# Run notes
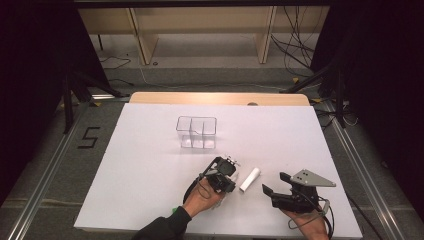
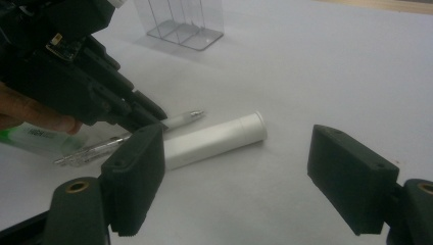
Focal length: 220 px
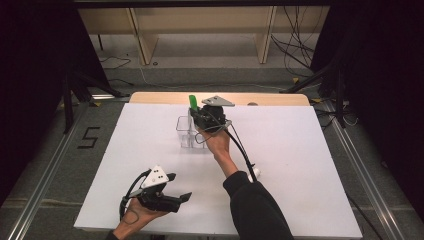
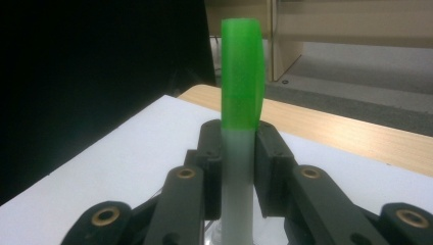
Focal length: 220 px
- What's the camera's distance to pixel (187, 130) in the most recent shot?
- 36.9cm
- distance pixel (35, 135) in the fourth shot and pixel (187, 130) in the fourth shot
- 72.0cm
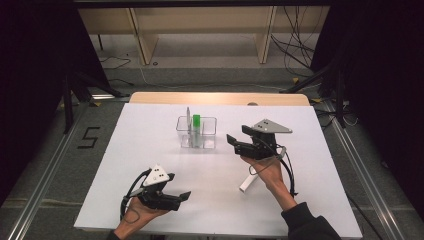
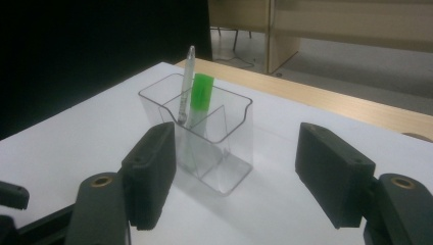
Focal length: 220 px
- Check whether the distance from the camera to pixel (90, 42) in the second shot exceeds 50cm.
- no
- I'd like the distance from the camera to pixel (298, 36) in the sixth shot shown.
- 160.5cm
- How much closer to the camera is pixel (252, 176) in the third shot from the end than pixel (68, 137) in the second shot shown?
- 12.7cm
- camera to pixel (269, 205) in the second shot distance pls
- 16.4cm
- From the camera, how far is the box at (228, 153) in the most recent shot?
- 22.5cm
